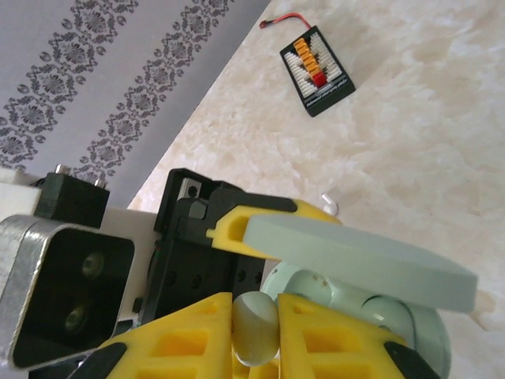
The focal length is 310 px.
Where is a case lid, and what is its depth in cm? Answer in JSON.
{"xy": [363, 260], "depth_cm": 6.5}
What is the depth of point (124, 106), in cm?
57.2
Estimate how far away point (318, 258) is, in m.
0.070
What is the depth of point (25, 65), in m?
0.461
